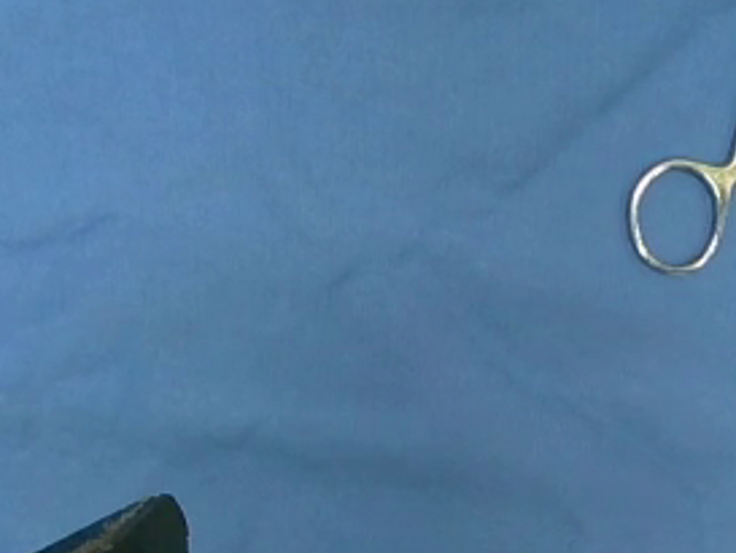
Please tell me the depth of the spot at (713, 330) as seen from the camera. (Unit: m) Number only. 0.287
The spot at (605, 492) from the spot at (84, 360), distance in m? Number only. 0.143
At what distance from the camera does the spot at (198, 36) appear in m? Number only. 0.276
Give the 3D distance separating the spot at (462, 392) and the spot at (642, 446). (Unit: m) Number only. 0.054
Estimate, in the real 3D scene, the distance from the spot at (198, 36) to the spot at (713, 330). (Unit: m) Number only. 0.155
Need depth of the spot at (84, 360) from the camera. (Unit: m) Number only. 0.279
